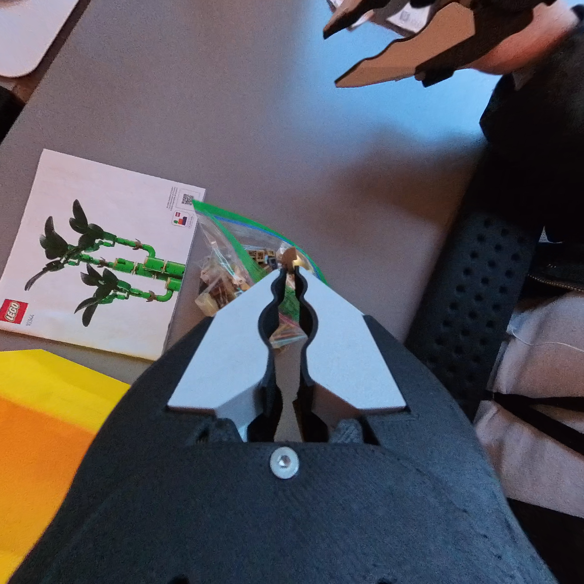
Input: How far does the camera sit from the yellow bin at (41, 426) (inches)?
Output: around 9.7 in
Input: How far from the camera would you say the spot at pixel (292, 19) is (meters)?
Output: around 0.303 m
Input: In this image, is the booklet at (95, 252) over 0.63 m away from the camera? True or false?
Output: false
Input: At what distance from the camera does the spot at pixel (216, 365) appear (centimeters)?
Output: around 7.6 cm
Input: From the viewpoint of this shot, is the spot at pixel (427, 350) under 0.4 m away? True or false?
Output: true
